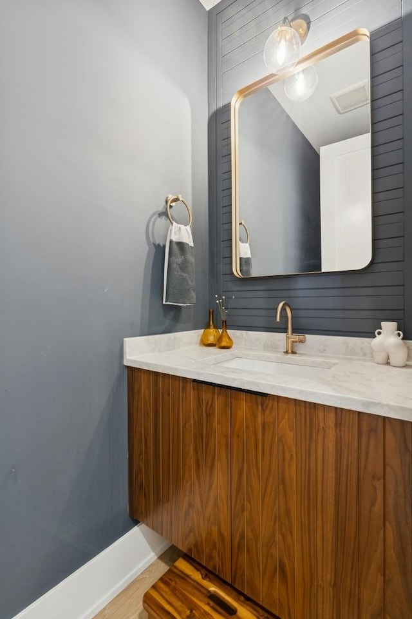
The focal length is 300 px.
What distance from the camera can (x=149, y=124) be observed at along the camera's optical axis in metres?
1.42

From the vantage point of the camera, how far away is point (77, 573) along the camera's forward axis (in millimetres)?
1095

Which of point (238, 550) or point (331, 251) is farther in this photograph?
point (331, 251)

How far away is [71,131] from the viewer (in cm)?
110

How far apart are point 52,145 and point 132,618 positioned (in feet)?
5.70

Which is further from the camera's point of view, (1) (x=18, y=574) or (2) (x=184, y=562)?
(2) (x=184, y=562)

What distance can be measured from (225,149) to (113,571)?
2.10 meters

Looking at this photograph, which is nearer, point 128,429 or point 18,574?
point 18,574

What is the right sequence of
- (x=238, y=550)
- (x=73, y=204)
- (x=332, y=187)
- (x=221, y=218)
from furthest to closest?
1. (x=221, y=218)
2. (x=332, y=187)
3. (x=73, y=204)
4. (x=238, y=550)

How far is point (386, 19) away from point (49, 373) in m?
1.86

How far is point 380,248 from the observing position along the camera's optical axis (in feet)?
3.98

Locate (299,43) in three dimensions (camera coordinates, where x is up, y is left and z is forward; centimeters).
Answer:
(113, -40, 128)

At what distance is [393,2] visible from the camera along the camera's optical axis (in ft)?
3.85

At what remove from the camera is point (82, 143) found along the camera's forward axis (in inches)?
44.8

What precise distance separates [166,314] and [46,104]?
3.08ft

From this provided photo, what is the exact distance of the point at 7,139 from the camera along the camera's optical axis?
0.93 meters

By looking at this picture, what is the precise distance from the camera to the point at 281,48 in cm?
128

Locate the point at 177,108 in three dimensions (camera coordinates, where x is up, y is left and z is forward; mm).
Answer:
(1056, 147, 1581)

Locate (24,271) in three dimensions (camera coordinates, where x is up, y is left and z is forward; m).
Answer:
(0.12, 0.59, 0.97)

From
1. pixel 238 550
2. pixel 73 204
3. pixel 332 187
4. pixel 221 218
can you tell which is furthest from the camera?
pixel 221 218

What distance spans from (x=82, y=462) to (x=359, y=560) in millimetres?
933

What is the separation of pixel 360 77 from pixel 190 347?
1.41 metres

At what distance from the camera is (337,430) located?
29.3 inches
